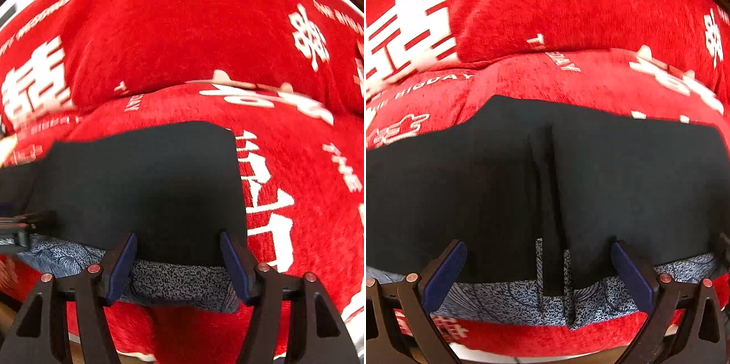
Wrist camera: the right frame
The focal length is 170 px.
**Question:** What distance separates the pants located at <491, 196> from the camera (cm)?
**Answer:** 12.4 centimeters

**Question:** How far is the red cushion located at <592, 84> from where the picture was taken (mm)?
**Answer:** 221 millimeters

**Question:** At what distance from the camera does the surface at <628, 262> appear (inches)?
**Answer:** 3.1 inches

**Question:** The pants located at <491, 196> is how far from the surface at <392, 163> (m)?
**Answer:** 0.133 meters

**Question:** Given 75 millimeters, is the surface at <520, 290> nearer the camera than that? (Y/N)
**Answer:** N

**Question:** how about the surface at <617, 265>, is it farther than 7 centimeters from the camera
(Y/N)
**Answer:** Y

